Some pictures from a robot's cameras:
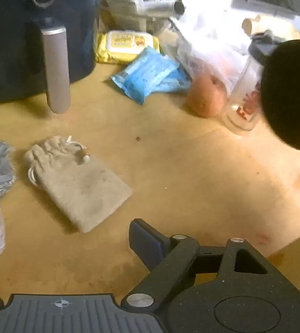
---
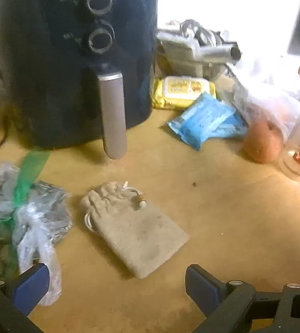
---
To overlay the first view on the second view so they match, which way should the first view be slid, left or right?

right

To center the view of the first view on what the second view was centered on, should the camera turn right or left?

left

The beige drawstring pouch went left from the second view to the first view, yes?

yes

